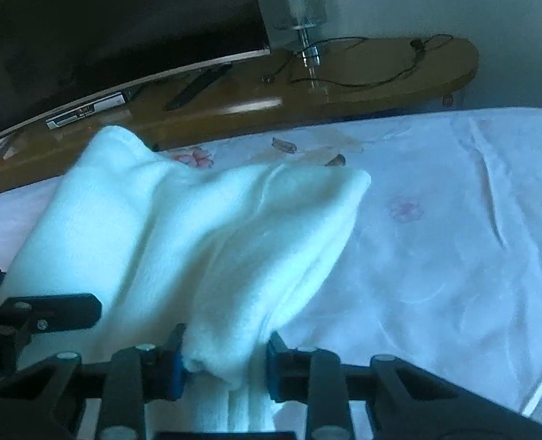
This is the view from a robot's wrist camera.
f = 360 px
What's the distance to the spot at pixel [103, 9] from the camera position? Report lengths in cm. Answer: approximately 65.4 centimetres
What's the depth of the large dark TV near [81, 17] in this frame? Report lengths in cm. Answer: approximately 66.2 centimetres
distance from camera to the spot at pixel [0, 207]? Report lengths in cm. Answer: approximately 41.3 centimetres
